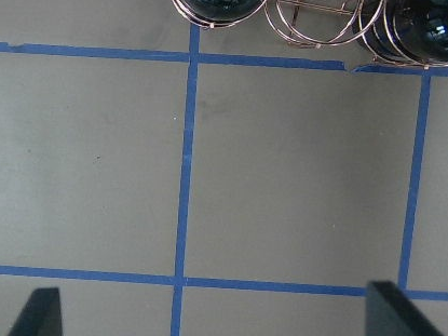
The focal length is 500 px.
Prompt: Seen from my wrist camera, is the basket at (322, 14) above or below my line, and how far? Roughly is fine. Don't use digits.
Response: twelve centimetres up

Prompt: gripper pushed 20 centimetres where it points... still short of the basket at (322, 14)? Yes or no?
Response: yes

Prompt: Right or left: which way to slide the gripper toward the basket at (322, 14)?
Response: right

